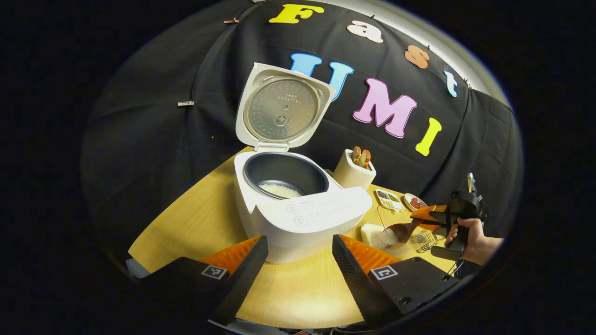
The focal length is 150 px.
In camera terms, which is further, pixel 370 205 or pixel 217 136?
pixel 217 136

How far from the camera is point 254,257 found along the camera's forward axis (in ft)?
0.333

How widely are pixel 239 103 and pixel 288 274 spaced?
1.418ft

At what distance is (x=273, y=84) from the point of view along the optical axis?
280mm

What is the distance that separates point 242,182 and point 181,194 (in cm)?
75.5

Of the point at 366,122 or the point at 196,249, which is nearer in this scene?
the point at 196,249

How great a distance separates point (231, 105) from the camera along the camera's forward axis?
656 millimetres

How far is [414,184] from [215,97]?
1432 mm

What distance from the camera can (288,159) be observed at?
0.403 m

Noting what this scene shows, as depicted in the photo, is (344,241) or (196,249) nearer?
(344,241)

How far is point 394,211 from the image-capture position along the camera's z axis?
0.574m

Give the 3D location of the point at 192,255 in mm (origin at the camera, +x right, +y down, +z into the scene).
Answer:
(-221, 197, 195)

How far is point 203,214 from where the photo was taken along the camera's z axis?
0.304m

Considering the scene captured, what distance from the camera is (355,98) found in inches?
25.22

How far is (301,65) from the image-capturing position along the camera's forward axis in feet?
1.845

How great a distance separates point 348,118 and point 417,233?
2.367 feet

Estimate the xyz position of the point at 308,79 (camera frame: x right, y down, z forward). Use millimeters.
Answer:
(19, -251, 297)
